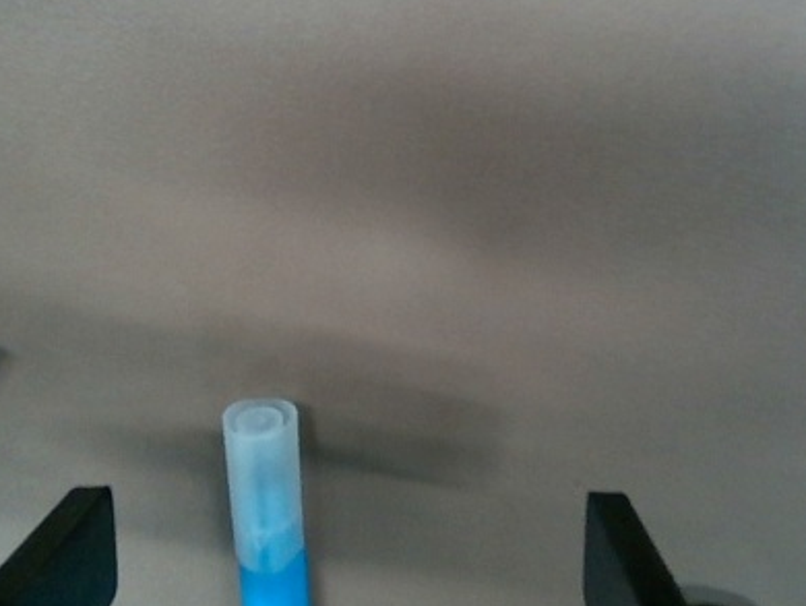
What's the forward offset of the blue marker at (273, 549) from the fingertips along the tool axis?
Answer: 0.7 cm
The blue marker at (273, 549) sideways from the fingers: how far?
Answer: left 1.9 cm
